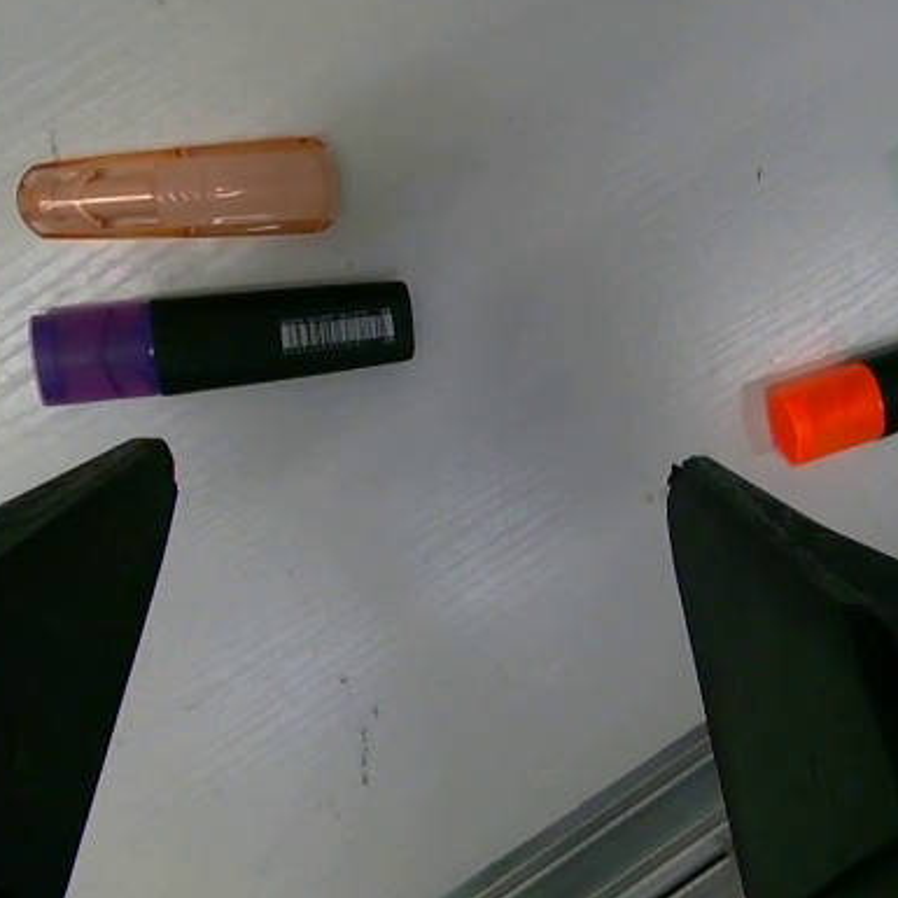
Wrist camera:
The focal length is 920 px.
peach marker (x, y):
(x=178, y=187)
